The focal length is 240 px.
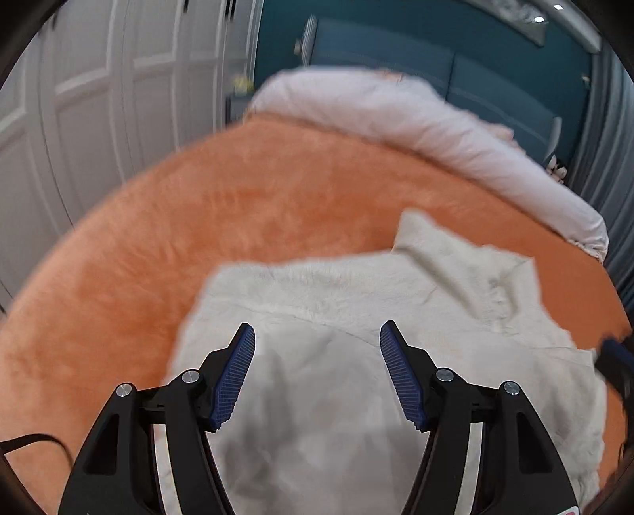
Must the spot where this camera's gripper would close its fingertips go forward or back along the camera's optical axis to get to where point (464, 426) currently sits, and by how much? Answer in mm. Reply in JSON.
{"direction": "back", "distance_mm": 82}

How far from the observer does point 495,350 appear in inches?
7.71

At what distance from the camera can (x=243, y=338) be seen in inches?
4.01

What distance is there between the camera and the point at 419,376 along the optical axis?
0.075 meters

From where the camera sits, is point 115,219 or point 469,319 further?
point 115,219

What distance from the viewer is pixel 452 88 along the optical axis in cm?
108.2

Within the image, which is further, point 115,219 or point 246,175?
point 246,175

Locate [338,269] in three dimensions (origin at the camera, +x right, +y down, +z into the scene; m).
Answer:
(0.020, 0.002, 0.246)

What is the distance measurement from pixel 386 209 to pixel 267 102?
2.239ft

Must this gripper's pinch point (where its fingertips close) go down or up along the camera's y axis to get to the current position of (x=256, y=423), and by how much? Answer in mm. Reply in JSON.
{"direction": "down", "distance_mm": 70}

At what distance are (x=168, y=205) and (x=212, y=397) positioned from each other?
13.92 inches

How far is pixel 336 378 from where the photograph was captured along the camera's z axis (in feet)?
0.545

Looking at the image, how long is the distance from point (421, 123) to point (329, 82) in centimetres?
34.2

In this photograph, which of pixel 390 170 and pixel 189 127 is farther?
pixel 189 127

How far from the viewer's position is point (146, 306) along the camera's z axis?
0.665 ft

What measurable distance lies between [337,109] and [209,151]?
0.458 meters

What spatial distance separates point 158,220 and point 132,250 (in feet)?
0.215

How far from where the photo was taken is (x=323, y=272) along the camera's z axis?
24.1cm

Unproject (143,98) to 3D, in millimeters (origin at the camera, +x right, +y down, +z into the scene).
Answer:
(-805, -775, 696)

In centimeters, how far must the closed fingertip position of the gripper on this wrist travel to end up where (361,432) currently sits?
8.3

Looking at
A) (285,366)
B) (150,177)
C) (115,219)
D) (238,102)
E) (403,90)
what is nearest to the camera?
(285,366)

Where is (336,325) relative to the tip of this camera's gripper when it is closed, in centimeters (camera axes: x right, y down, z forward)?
(1.4, 1.2, 6.8)

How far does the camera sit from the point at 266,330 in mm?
186

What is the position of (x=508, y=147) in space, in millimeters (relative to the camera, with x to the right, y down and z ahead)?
(681, -430, 606)

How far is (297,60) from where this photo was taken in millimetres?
1308

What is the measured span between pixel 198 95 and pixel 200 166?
1.125 m

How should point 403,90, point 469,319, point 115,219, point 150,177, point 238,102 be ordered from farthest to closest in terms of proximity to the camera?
point 238,102
point 403,90
point 150,177
point 115,219
point 469,319
